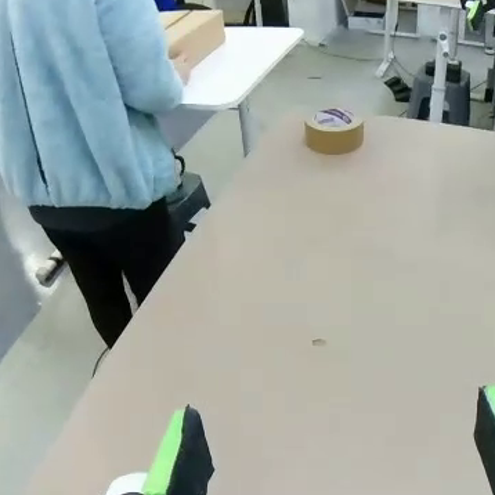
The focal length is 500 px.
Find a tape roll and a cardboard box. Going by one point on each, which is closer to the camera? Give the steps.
Tape roll: pixel (335, 130), depth ≈ 85.9 cm
Cardboard box: pixel (190, 36), depth ≈ 124.2 cm
Compare the depths: 85.9 < 124.2
Closer to the camera: tape roll
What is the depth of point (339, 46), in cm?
386.6
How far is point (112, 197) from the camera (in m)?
0.843
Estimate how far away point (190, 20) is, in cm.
132.6
